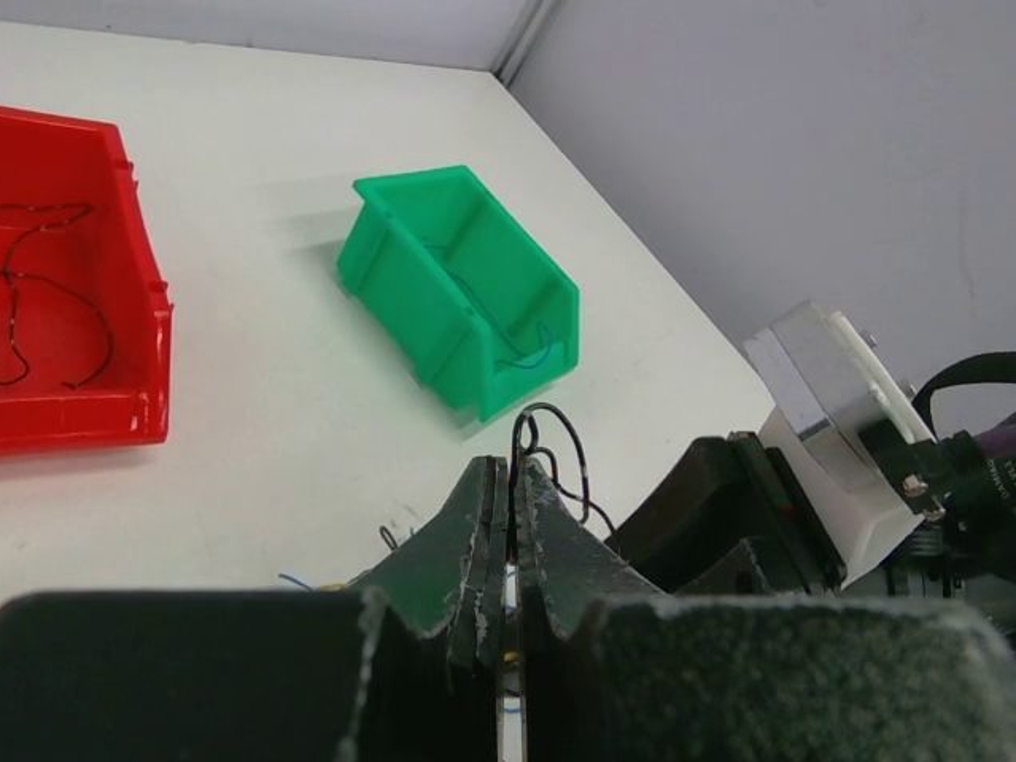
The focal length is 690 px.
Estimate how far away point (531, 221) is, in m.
0.715
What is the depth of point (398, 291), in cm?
48.4
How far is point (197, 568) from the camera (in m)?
0.344
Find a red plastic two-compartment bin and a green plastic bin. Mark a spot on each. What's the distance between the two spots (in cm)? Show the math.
Red plastic two-compartment bin: pixel (40, 317), depth ≈ 37.2 cm
Green plastic bin: pixel (452, 229), depth ≈ 56.8 cm
Difference across the image ≈ 22.5 cm
Depth difference = 56.8 − 37.2 = 19.6 cm
Distance = √(difference across the image² + depth difference²) = √(22.5² + 19.6²) = 29.8 cm
